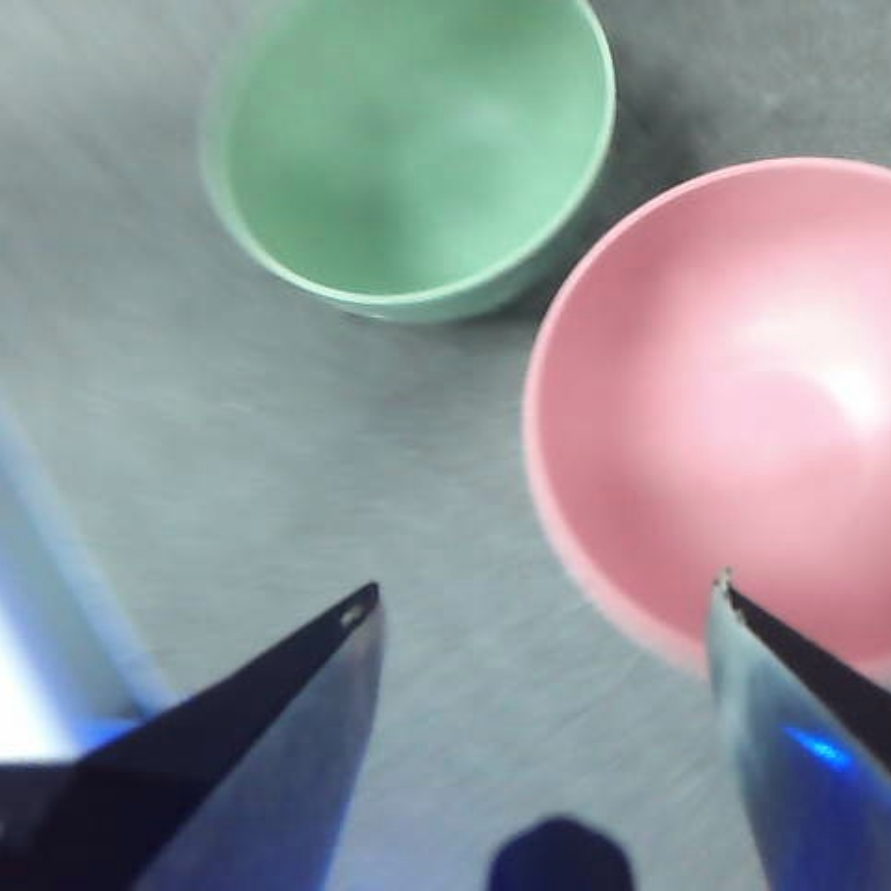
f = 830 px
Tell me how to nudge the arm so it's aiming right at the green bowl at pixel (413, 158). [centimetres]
5.7 to the left / 5.6 up
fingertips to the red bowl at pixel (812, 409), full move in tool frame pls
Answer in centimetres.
9.8 to the right / 2.8 down / 17.8 forward
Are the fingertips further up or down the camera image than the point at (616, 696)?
up
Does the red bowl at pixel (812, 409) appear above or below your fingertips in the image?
above
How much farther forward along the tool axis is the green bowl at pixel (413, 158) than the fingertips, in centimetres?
26.7
